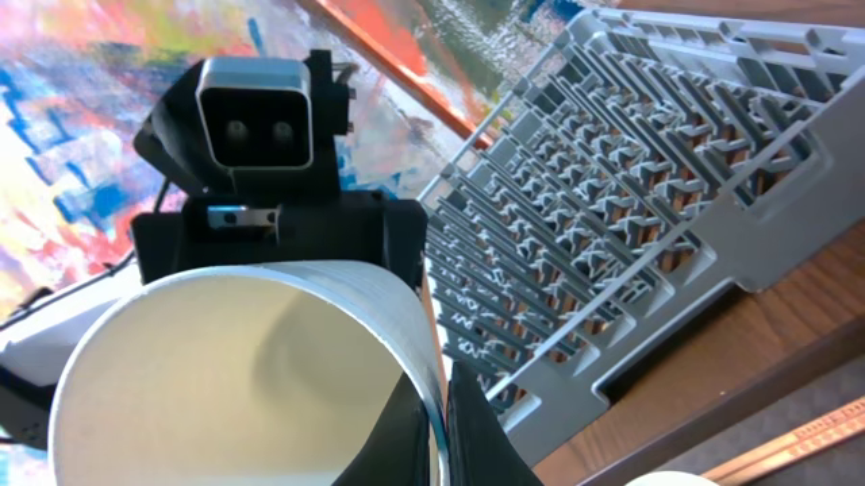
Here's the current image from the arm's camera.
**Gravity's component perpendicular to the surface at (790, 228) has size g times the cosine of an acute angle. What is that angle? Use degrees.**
Around 89°.

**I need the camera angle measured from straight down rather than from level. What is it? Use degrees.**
Around 71°.

